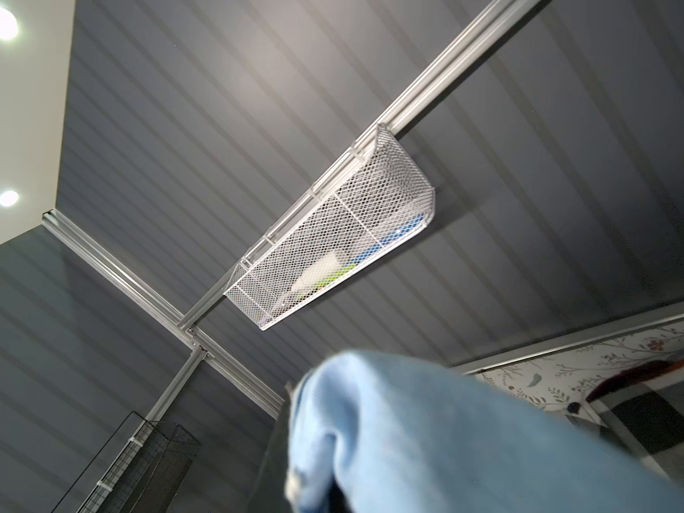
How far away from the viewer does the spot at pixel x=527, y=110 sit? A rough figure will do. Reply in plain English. 38 cm or so.
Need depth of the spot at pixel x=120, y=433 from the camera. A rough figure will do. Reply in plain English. 65 cm or so.
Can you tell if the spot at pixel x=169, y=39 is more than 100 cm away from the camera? no
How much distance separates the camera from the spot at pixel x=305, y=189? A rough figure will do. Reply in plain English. Its depth is about 51 cm.
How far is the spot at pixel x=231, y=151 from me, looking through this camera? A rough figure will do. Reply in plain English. That's 50 cm.
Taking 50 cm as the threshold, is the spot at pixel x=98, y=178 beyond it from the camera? yes
